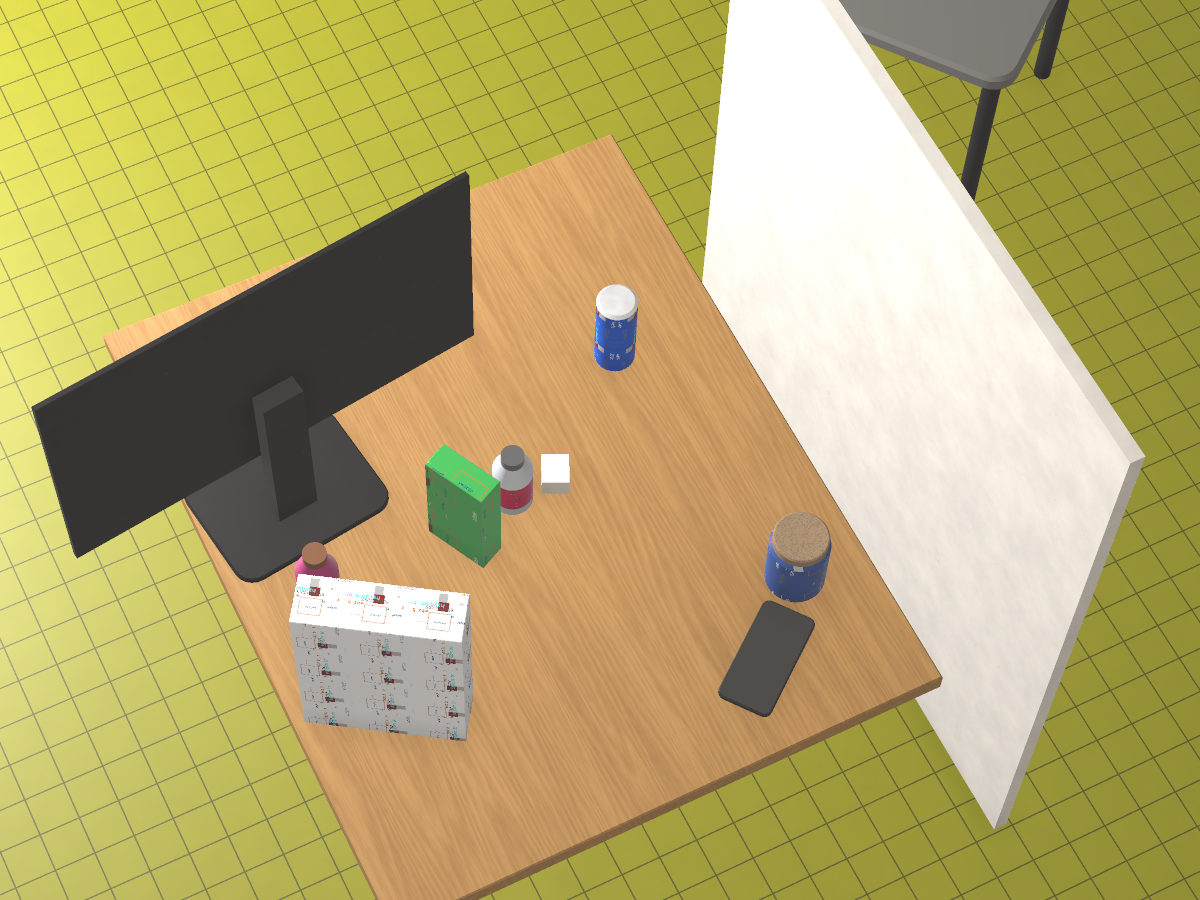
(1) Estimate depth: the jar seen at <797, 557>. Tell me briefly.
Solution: Maybe 11.6 ft.
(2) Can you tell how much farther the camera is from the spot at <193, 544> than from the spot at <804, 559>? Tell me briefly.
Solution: I'd say 2.8 ft.
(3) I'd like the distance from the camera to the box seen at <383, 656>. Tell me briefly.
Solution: Looks like 11.0 ft.
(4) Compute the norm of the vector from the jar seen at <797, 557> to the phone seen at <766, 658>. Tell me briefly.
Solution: About 0.5 ft.
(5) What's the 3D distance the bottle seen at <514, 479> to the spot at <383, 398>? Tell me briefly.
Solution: Roughly 0.8 ft.
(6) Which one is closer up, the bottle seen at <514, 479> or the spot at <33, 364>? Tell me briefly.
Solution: The bottle seen at <514, 479> sits closer.
